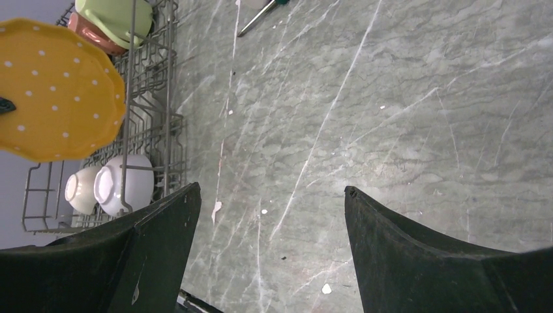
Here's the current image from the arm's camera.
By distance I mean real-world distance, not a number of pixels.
range the spot at 127,253 to the spot at 66,53	463 mm
the spot at 127,253 range from camera	79 mm
Euclidean distance the spot at 300,103 to the spot at 141,202	296 mm
